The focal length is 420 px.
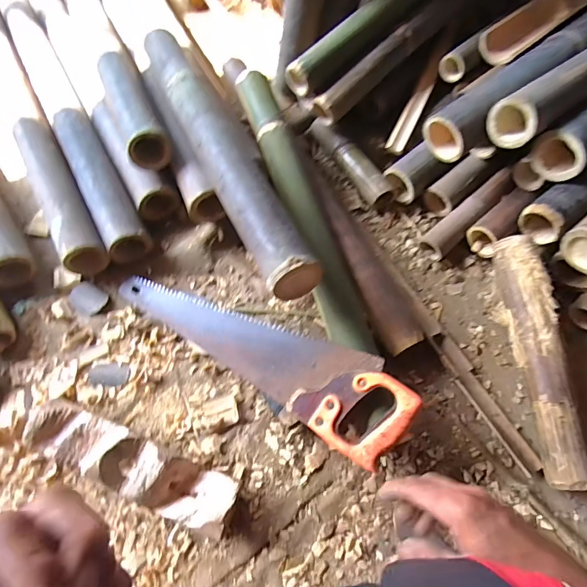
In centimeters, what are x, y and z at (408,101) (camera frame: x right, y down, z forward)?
(22.2, -36.9, 80.8)

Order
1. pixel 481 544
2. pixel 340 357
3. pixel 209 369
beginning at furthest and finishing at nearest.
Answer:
pixel 209 369
pixel 340 357
pixel 481 544

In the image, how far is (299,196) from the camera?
65.7 centimetres

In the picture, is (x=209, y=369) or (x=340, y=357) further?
(x=209, y=369)

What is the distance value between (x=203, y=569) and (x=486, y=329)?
53.4 centimetres

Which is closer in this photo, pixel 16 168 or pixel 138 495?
pixel 138 495

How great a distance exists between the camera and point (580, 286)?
0.664 metres

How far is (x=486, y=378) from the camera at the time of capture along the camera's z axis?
0.639 metres

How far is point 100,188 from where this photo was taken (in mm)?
724

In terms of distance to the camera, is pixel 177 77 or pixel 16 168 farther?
pixel 16 168

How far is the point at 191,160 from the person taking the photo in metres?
0.687

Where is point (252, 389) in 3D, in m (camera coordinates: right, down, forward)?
(-0.061, 0.144, 0.628)

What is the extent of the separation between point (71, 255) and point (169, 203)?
181 millimetres

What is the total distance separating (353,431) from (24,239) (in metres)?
0.631

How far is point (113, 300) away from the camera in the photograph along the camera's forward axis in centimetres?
69.5

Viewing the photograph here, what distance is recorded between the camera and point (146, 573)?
0.529 m

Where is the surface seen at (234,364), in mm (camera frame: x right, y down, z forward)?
(-90, 108, 641)

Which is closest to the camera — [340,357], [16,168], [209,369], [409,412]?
[409,412]

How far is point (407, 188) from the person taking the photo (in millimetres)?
738

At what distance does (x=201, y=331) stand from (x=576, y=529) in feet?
1.907

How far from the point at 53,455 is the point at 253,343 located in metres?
0.309

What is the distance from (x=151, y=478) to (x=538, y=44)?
3.064 ft

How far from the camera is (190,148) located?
2.251 feet
